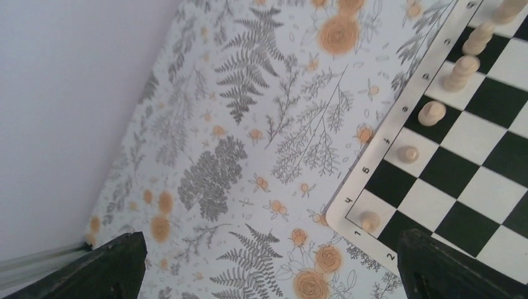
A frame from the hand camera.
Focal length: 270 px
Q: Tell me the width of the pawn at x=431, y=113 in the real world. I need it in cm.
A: 1.8 cm.
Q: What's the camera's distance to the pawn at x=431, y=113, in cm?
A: 23.7 cm.
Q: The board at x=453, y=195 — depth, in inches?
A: 9.8 in.
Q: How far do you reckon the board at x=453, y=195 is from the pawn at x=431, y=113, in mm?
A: 82 mm.
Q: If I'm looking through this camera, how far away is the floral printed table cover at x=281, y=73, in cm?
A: 33.8 cm.
